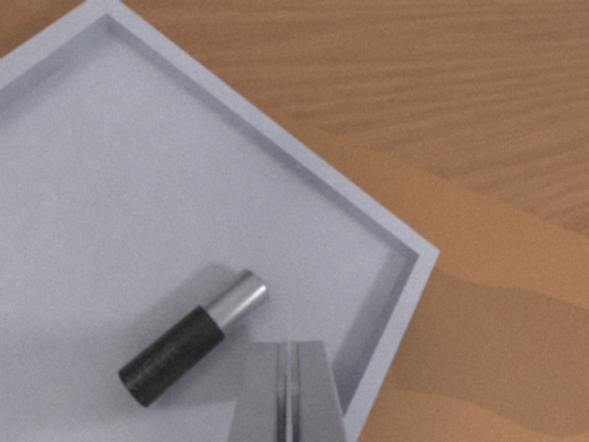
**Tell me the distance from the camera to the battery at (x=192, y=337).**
Approximately 11.1 cm.

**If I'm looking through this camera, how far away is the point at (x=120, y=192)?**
12.9 cm.

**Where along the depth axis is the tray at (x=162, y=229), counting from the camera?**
Estimated at 13.0 cm.

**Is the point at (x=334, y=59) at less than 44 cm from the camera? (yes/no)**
yes

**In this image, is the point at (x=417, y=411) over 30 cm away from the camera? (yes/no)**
no

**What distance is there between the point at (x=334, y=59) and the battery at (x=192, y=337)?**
15.0 cm or so.

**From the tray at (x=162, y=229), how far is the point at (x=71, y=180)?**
Looks like 3.5 cm.

